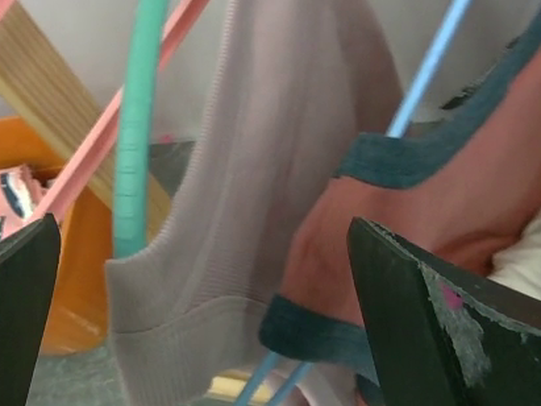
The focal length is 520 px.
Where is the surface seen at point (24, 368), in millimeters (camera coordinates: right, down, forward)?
(-58, 39, 119)

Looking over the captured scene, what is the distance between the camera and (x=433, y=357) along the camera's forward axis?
0.102 metres

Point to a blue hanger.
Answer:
(462,0)

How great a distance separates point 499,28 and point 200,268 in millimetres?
509

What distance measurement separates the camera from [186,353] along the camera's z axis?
145 millimetres

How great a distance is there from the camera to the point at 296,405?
0.290 m

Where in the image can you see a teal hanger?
(136, 132)

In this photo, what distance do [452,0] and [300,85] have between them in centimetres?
36.6

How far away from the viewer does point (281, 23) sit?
0.697ft

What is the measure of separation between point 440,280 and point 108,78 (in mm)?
639

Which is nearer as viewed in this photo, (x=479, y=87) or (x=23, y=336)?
(x=23, y=336)

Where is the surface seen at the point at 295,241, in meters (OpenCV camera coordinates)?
(0.008, 0.012, 0.171)

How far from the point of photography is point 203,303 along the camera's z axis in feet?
0.498

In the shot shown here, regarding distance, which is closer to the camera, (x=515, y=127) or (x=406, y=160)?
(x=406, y=160)

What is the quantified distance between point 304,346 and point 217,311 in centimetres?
3.0

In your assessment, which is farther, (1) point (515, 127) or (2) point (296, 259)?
(1) point (515, 127)

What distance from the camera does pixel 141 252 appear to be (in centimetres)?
13.3

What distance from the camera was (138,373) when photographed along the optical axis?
13.9 centimetres

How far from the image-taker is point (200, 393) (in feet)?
0.488
